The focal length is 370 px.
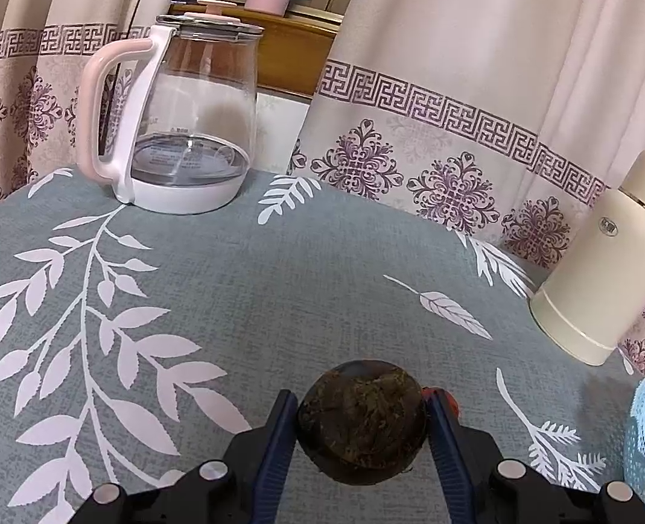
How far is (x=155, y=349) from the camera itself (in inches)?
7.81

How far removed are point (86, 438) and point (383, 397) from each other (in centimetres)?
14.4

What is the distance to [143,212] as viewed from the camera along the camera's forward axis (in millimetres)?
323

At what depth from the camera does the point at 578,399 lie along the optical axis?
0.264 m

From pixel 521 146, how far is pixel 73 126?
2.201ft

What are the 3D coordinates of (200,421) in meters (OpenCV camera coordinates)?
(-0.064, 0.079, 0.169)

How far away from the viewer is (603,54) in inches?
15.56

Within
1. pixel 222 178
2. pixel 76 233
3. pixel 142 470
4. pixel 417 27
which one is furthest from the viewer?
pixel 417 27

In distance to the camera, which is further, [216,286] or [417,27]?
[417,27]

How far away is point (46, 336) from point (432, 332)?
0.920ft

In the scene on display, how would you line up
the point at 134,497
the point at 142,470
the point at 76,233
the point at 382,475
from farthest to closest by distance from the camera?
the point at 76,233 > the point at 142,470 > the point at 382,475 > the point at 134,497

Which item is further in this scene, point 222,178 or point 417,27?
point 417,27

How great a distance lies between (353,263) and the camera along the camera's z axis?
0.341 meters

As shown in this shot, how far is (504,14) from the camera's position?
0.394m

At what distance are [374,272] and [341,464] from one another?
25.0cm

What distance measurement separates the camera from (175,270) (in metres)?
0.263

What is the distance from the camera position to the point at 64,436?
0.133 metres

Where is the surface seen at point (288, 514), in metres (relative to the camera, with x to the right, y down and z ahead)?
(-0.019, 0.114, 0.140)

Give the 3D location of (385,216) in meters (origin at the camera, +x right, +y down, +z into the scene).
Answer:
(0.078, -0.058, 0.460)

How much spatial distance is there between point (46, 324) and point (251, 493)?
193 millimetres

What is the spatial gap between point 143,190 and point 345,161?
0.946 ft

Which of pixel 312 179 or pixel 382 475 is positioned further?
pixel 312 179

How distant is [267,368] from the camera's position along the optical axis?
8.35 inches
